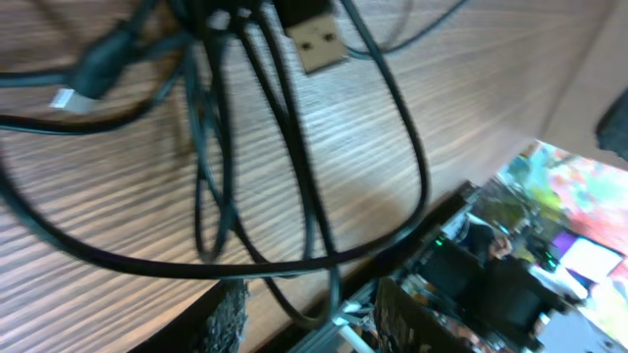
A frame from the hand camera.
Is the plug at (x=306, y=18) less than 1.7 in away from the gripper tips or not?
no
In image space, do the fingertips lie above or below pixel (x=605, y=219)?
below
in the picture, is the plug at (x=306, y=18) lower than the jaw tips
no
